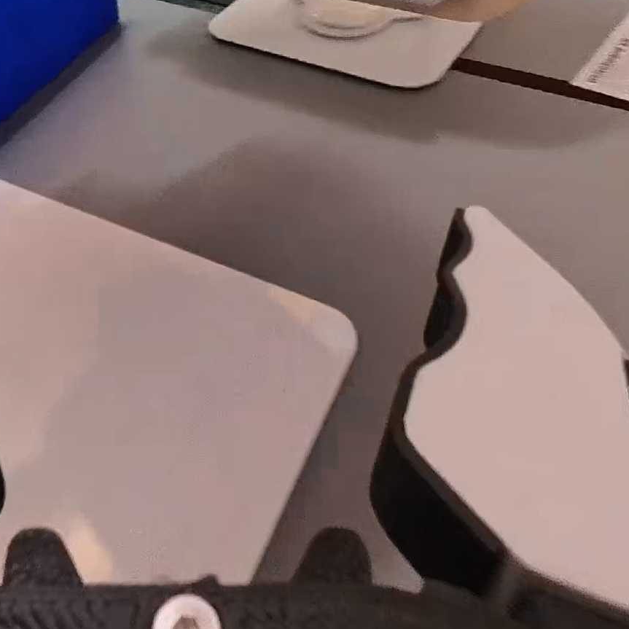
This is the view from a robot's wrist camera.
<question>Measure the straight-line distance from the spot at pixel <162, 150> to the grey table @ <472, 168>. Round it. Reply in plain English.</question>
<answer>The spot at pixel <162, 150> and the grey table @ <472, 168> sit about 22cm from each other.</answer>
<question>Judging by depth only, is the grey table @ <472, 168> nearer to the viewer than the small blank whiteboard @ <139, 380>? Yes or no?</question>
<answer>No.</answer>
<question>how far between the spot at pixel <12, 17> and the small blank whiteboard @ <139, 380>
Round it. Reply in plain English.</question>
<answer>The direct distance between the spot at pixel <12, 17> and the small blank whiteboard @ <139, 380> works out to 32cm.</answer>
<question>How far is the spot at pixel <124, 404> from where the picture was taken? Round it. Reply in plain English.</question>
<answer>The spot at pixel <124, 404> has a depth from the camera of 31cm.</answer>
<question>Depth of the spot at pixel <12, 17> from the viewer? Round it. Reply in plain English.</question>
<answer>The picture puts the spot at pixel <12, 17> at a depth of 40cm.</answer>
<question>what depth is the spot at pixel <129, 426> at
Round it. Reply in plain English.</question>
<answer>The camera sees the spot at pixel <129, 426> at a depth of 31cm.</answer>
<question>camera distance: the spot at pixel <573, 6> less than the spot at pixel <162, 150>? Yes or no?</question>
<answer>No.</answer>
